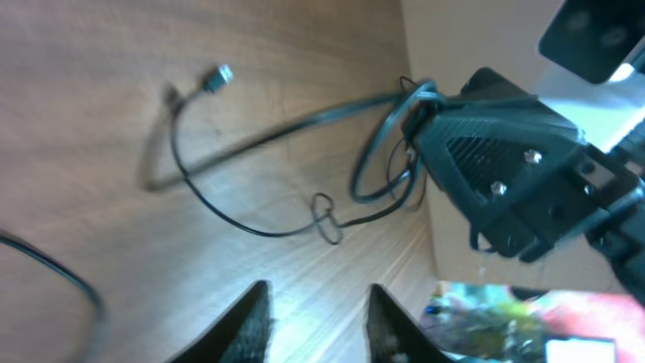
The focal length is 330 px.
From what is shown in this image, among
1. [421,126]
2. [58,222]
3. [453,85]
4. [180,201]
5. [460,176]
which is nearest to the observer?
[421,126]

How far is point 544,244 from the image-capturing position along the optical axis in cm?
16.4

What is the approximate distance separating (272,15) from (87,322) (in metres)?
0.337

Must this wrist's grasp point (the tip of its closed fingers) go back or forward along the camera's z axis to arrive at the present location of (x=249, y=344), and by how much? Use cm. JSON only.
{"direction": "back", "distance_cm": 2.6}

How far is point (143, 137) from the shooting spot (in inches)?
9.59

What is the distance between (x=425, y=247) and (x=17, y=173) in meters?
0.721

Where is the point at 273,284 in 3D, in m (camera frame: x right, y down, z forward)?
(-0.053, 0.109, 0.347)

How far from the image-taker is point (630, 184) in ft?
0.483

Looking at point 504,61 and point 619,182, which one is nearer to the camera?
point 619,182

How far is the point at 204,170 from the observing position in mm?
285

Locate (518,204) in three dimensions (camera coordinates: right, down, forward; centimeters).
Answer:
(10.1, 1.1, 16.9)

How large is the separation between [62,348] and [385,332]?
22.5 centimetres

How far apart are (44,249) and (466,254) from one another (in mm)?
783

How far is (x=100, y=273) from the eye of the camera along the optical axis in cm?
21.5

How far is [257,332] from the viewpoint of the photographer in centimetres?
7.6

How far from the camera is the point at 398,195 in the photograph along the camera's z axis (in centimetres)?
64.2

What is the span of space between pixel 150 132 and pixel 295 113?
18.2 centimetres

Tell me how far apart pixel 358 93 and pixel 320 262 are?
0.903ft

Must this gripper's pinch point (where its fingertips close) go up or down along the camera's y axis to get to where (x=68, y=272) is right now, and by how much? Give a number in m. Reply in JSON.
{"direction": "down", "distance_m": 0.022}

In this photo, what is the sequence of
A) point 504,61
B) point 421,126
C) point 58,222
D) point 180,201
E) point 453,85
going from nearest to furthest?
point 421,126 < point 58,222 < point 180,201 < point 504,61 < point 453,85

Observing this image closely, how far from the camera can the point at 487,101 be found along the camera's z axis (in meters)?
0.145

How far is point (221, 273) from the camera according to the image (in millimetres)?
294

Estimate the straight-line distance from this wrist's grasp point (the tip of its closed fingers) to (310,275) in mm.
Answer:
316

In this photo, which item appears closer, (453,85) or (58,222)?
(58,222)

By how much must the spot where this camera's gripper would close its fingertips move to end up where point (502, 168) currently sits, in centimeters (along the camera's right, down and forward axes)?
(8.7, -4.0, 6.1)

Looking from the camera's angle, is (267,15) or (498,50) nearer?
(267,15)

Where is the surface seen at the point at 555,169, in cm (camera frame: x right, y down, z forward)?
(11.6, -0.6, 16.2)
